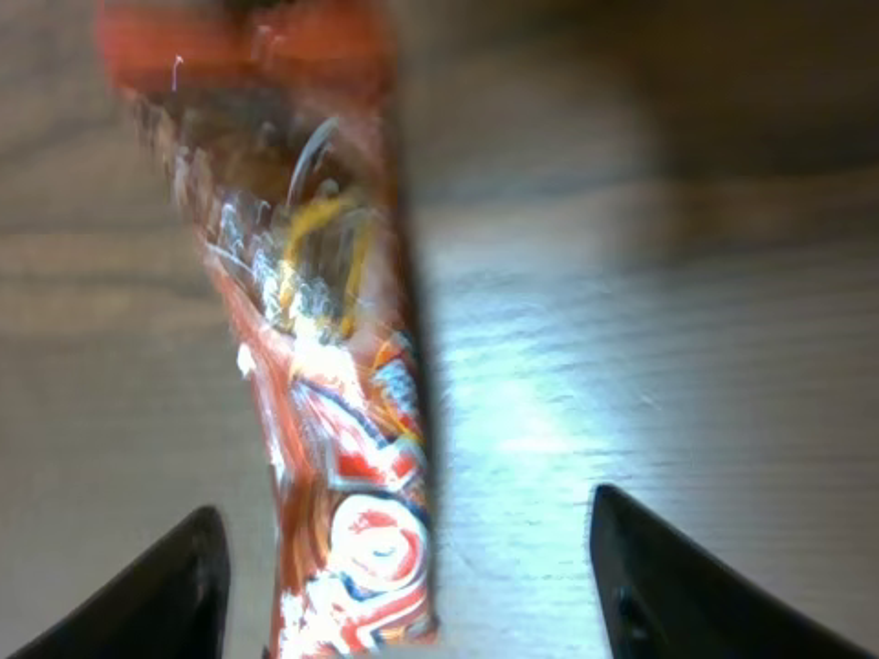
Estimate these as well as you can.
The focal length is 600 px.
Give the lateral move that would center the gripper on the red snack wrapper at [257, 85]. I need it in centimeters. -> 2.6 cm to the left
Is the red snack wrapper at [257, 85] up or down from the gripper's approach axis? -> up
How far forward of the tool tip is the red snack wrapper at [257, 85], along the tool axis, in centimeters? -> 5.2 cm
